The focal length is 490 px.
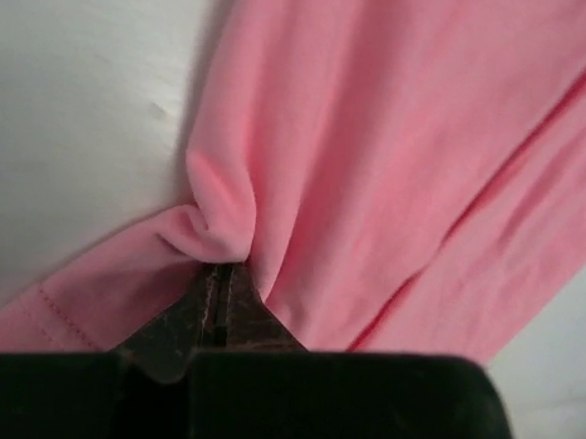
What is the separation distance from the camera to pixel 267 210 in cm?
13.7

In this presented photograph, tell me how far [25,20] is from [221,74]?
0.041 m

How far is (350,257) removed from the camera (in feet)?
0.546

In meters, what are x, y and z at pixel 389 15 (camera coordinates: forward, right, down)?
(0.125, 0.024, -0.051)

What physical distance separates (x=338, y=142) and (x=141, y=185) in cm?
5.6

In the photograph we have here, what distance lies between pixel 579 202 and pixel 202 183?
16.5cm

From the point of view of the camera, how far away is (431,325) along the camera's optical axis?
21.5 cm

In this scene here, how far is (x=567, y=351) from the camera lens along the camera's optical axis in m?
0.299

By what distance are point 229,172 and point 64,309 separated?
0.057 m

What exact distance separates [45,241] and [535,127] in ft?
0.532

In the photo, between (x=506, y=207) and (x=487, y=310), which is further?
(x=487, y=310)

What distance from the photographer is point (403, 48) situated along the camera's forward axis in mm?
129

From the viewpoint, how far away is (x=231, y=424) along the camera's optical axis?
1.25 inches

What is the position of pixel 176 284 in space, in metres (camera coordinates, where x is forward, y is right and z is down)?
(0.137, -0.033, 0.018)

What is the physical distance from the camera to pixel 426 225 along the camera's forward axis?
0.177 metres

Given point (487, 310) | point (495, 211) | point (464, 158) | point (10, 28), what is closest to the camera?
point (10, 28)

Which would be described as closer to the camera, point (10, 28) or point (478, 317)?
point (10, 28)

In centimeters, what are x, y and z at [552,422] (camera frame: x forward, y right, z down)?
(36.4, 18.2, 14.3)

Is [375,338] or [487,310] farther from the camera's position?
[487,310]

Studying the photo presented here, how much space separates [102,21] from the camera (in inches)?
3.68

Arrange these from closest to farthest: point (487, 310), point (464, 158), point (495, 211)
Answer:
point (464, 158) < point (495, 211) < point (487, 310)

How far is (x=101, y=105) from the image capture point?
0.103m

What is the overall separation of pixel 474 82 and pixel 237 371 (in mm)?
144
